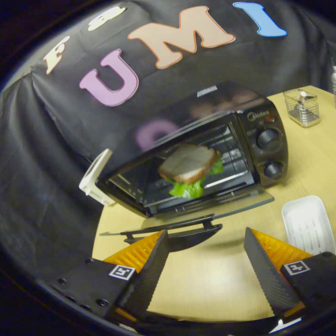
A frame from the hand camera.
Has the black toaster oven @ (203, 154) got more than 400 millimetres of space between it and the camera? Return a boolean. false
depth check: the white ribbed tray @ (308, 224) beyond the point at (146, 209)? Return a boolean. false
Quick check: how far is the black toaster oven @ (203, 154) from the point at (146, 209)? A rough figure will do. approximately 191 millimetres
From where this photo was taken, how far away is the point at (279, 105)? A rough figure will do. approximately 439 millimetres
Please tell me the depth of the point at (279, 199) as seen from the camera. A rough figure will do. approximately 229 millimetres
